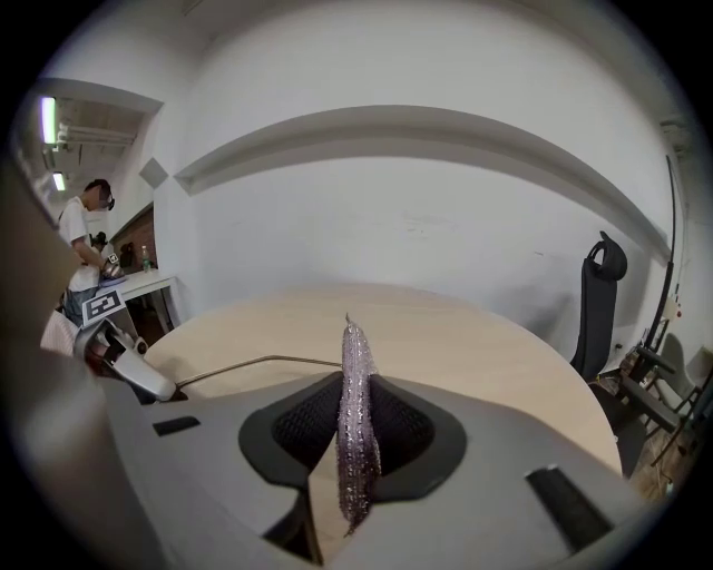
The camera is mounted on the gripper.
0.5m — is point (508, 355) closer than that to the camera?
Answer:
yep
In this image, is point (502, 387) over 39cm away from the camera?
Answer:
nope
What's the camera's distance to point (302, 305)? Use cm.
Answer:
About 53.5cm.
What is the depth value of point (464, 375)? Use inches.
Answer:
I'd say 10.0in.
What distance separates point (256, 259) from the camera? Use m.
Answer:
Its depth is about 0.910m.
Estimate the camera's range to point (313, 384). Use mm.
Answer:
84mm, roughly.
